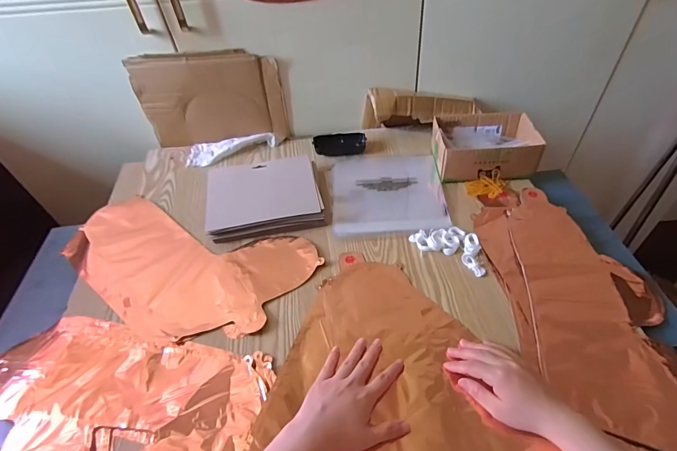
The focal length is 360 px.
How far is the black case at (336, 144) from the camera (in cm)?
76.8
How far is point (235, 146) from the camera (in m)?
0.756
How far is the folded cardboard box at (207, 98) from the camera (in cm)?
72.8
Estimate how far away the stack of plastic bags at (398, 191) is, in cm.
69.3
